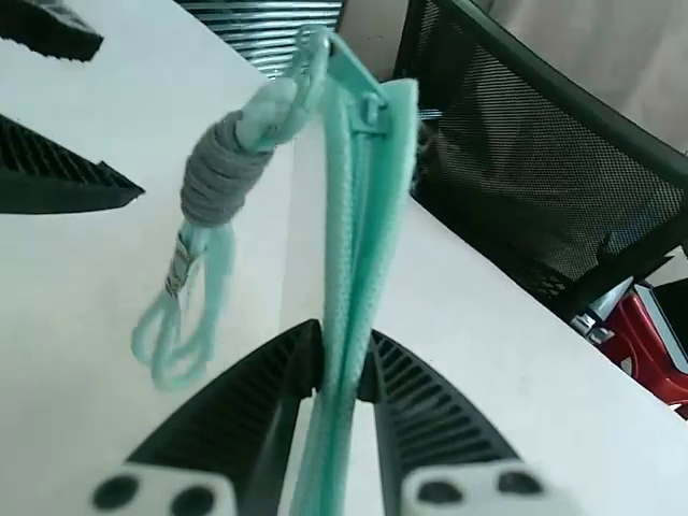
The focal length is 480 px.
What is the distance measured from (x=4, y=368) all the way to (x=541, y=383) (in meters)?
0.420

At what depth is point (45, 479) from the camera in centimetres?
24.8

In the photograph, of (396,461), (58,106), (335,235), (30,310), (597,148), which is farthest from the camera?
(597,148)

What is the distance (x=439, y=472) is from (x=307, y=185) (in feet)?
1.432

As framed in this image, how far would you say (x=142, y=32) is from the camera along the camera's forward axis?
550 millimetres

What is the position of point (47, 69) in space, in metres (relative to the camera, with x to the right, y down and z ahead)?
(-0.284, -0.174, 0.446)

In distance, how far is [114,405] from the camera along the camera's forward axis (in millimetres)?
286

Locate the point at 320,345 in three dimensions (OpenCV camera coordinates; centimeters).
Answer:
(-0.9, 2.3, 12.6)

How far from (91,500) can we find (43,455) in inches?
9.15

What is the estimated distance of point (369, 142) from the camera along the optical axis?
12.1 cm

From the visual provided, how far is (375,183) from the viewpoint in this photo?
12.3 centimetres

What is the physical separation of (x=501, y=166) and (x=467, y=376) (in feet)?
1.141

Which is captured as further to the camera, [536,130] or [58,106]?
[536,130]

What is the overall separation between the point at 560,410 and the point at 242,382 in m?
0.417

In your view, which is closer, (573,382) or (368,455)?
(368,455)

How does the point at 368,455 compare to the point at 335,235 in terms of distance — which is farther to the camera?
the point at 368,455

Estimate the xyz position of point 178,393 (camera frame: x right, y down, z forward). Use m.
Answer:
(-0.112, 0.086, 0.307)

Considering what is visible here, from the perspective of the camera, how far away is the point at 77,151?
398 millimetres

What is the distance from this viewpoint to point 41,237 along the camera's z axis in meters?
0.335

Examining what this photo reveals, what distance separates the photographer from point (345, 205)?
11.8cm

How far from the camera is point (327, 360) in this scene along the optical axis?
0.409ft

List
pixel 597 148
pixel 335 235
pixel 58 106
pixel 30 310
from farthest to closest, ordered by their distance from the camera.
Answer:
pixel 597 148, pixel 58 106, pixel 30 310, pixel 335 235

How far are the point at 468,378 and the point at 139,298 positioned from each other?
0.273 meters
